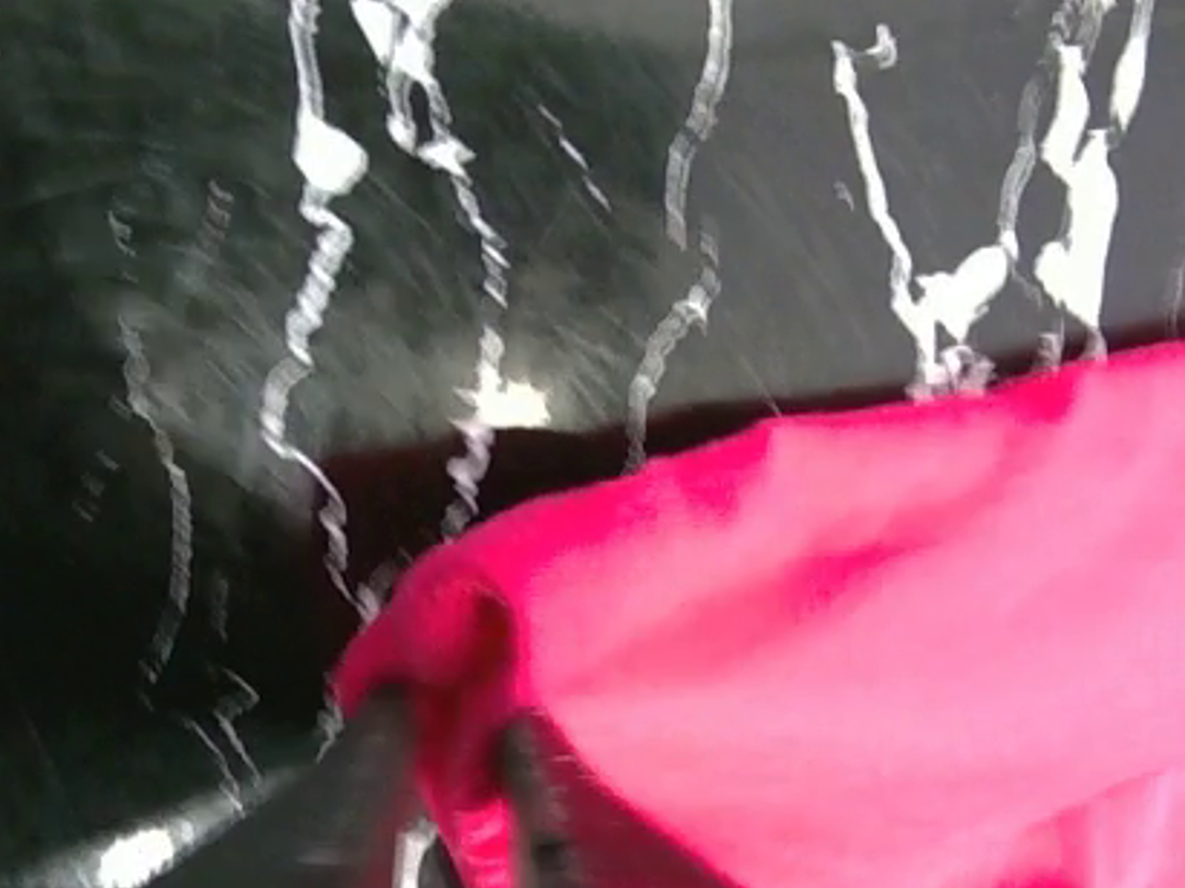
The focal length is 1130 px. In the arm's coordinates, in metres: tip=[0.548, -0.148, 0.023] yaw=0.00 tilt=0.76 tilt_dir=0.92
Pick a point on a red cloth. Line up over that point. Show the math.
Red cloth: at (1027, 647)
Going straight down, the gripper lands at: (451, 724)
Gap right in the image ~ 0.115 m
Gap up in the image ~ -0.007 m (as if seen from straight overhead; perspective puts the point's pixel above the landing spot)
Image right, in the arm's axes = (cos(yaw), sin(yaw)) = (cos(0.00), sin(0.00)) = (1.000, 0.000)
Image up, in the arm's axes = (-sin(yaw), cos(yaw)) = (0.000, 1.000)
Move = gap right * image right + gap up * image up = 0.115 * (1.000, 0.000) + (-0.007) * (0.000, 1.000) = (0.115, -0.007) m
New position = tip + move = (0.548, -0.148) + (0.115, -0.007) = (0.663, -0.155) m
Length of the move = sqrt(0.115**2 + (-0.007)**2) = 0.115 m
Lined up to begin with (within 0.02 m)? 0.115 >= 0.02, so no
